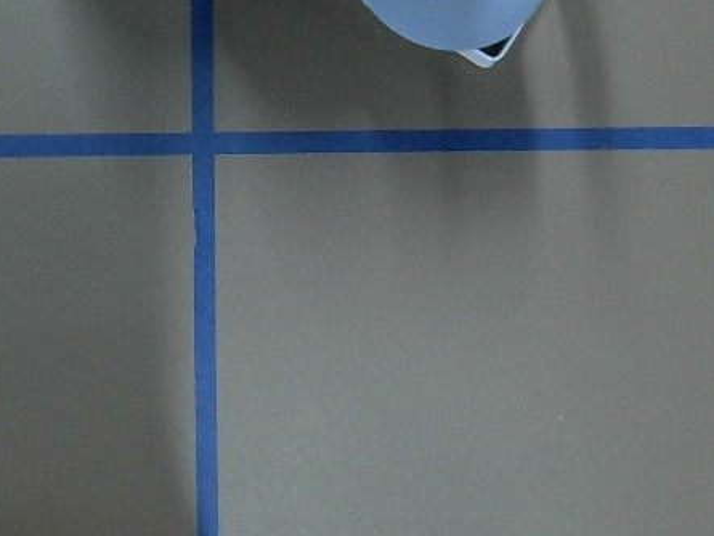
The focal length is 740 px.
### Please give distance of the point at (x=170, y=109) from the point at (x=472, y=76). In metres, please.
0.138

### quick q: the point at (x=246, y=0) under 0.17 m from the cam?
no

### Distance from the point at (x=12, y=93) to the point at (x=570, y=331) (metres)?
0.278

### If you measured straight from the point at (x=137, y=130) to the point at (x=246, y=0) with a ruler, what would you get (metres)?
0.077

